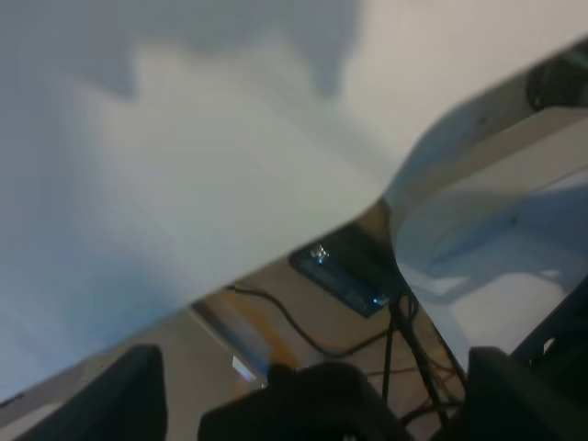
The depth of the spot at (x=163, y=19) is 20.0 centimeters.
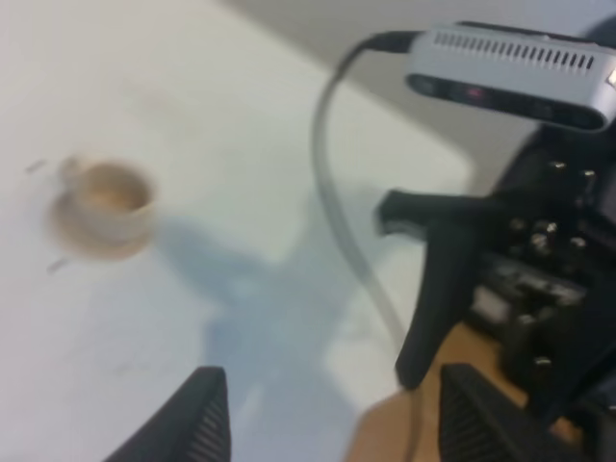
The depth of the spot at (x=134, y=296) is 40.1 centimeters.
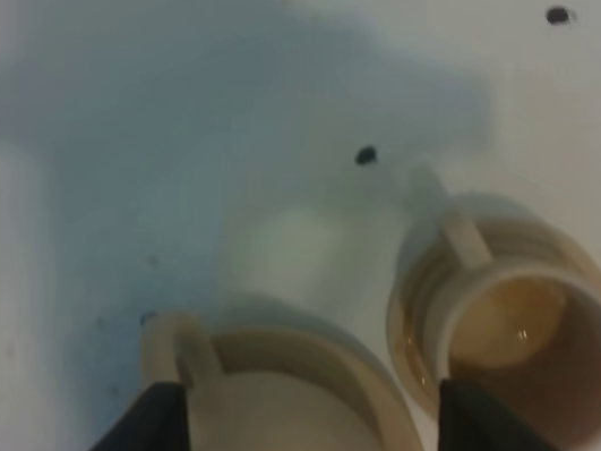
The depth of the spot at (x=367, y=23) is 24.5 centimeters.
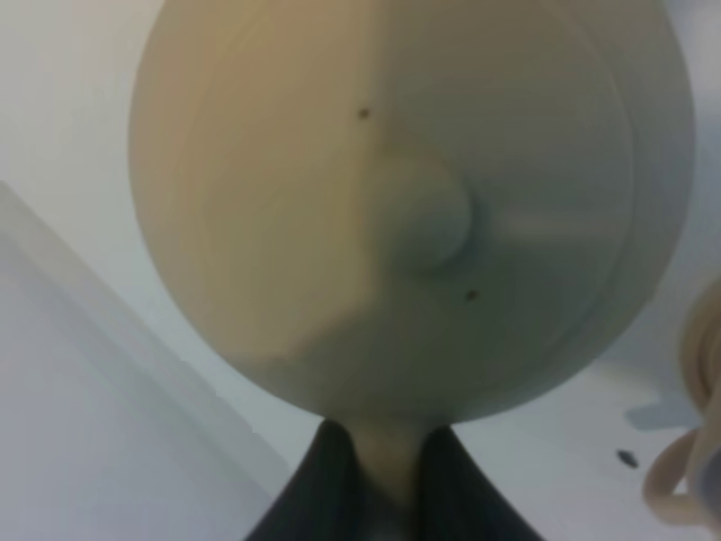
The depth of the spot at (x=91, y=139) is 27.6 centimeters.
